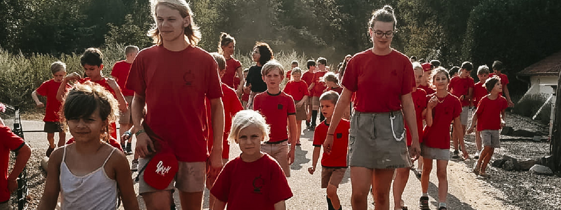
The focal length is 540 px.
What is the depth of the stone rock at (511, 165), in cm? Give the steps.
Endpoints: (502, 165), (518, 165)
True size ≈ 29.6 cm
Apparent size = 518 - 502 = 16 px
Depth = focal length × true size / apparent size = 540 × 29.6 / 16 = 999.0 cm
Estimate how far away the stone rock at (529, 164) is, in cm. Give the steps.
Endpoints: (518, 163), (538, 161)
True size ≈ 37.4 cm
Apparent size = √((538 - 518)² + (163 - 161)²) = 20 px
Depth = focal length × true size / apparent size = 540 × 37.4 / 20 = 1009.8 cm
